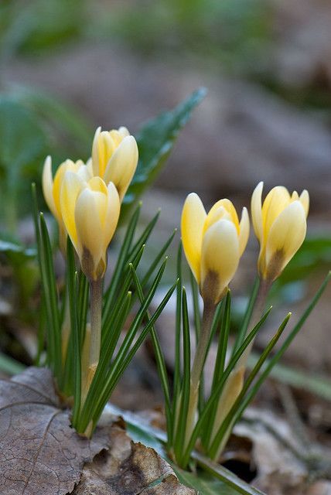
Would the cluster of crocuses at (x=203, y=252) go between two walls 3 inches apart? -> No
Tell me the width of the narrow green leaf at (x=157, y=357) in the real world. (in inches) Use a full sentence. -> The real width of the narrow green leaf at (x=157, y=357) is roughly 0.1 inches.
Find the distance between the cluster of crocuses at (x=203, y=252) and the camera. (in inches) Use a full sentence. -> The z-distance from the camera to the cluster of crocuses at (x=203, y=252) is 12.9 inches.
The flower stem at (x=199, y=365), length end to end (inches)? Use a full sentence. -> Lengthwise, the flower stem at (x=199, y=365) comes in at around 2.0 inches.
